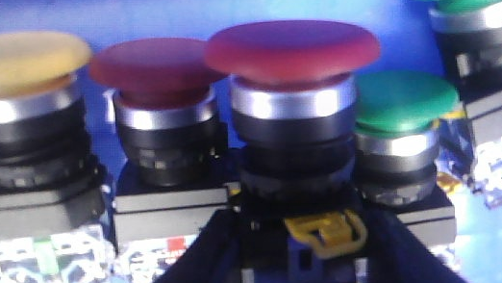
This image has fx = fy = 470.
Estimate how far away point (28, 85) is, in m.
0.117
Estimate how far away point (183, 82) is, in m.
0.120
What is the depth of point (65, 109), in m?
0.123
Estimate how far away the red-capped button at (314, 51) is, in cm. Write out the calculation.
Actual size ≈ 3.7 cm
Opposite edges: (205, 58), (379, 47)
Apparent size = √((379 − 205)² + (58 − 47)²) = 174 px
Depth = focal length × actual size ÷ apparent size = 470 × 3.7 ÷ 174 = 10.0 cm
